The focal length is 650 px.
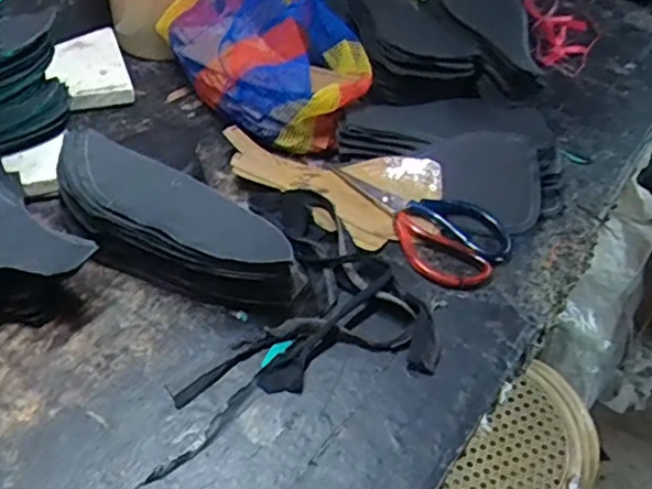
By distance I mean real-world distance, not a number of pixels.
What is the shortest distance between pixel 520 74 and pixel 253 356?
446 mm

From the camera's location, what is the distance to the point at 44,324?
508mm

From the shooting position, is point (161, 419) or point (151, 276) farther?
point (151, 276)

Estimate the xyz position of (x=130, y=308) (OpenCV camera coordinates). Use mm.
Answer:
(-160, 53, 530)

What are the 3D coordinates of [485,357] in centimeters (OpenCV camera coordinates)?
(13.0, 9.2, 52.8)

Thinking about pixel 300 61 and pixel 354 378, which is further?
pixel 300 61

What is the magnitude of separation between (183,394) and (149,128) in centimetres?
34.2

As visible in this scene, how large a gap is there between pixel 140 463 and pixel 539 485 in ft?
1.833

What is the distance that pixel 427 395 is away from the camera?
49.3cm

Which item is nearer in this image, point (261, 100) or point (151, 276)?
point (151, 276)

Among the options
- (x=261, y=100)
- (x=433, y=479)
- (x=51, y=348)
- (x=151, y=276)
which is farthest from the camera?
(x=261, y=100)

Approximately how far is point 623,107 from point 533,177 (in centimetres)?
26.5

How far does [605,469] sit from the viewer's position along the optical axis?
4.289ft

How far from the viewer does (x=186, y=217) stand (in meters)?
0.521

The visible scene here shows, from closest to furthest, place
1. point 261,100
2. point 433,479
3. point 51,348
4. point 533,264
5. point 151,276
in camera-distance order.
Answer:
point 433,479 → point 51,348 → point 151,276 → point 533,264 → point 261,100

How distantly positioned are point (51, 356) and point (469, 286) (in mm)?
351

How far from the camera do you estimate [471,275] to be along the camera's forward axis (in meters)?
0.588

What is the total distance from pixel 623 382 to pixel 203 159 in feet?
3.775

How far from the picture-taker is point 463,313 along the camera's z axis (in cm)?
55.9

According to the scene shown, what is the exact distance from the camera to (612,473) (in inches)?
51.67

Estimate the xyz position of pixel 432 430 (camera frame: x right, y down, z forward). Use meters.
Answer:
(0.078, 0.136, 0.471)

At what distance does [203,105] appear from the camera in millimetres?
737

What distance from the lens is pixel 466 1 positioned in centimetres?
78.6
